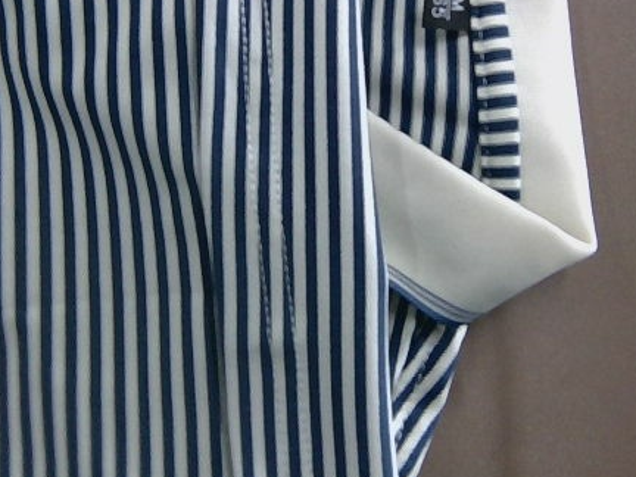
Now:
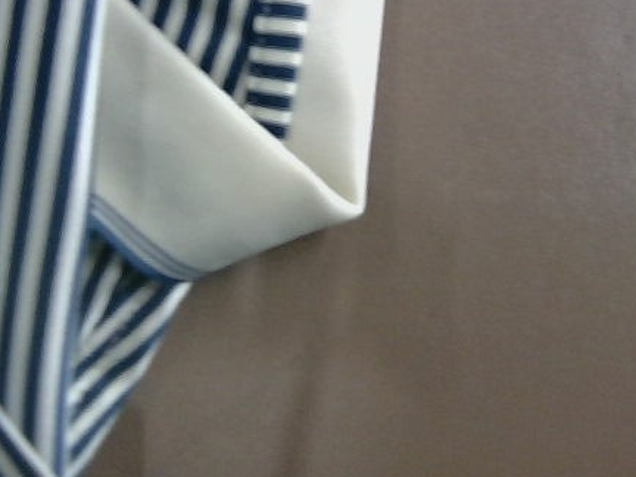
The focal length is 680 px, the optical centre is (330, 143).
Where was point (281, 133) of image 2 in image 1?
[516, 196]
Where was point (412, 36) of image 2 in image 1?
[605, 97]
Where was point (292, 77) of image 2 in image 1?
[516, 151]
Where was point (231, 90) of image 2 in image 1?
[470, 170]
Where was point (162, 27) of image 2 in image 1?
[409, 133]
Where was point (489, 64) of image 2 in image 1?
out of view
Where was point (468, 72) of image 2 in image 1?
out of view
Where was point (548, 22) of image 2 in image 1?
out of view
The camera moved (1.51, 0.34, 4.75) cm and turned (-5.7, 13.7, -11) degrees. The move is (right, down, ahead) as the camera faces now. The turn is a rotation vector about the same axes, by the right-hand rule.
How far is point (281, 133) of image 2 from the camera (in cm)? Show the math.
In image 1: (516, 196)
Lens distortion: small
Corrected for the turn = (516, 196) rotated by (5.7, -13.7, 11) degrees = (343, 146)
Disparity in x = 343 - 281 = 62 px
Pixels from centre = 343 - 330 = 13 px
Depth = (focal length * move right - pixels from centre * move ahead) / disparity = (680 * 1.51 - 13 * 4.75) / 62 = (1026.8 - 61.75) / 62 = 965.05 / 62 = 15.6 cm
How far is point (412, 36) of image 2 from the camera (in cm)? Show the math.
In image 1: (605, 97)
Lens distortion: small
Corrected for the turn = (605, 97) rotated by (5.7, -13.7, 11) degrees = (441, 69)
Disparity in y = 69 - 36 = 33 px
Pixels from centre = 69 - 143 = -74 px
Depth = (focal length * move down - pixels from centre * move ahead) / disparity = (680 * 0.34 - (-74) * 4.75) / 33 = (231.2 - (-351.5)) / 33 = 582.7 / 33 = 17.7 cm
